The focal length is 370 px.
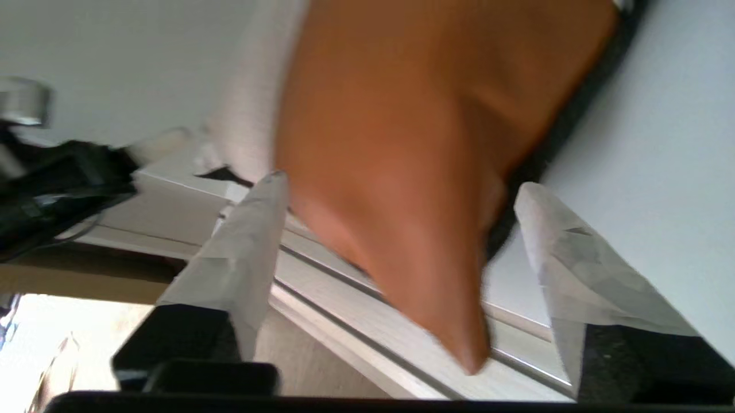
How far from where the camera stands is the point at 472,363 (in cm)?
14.9
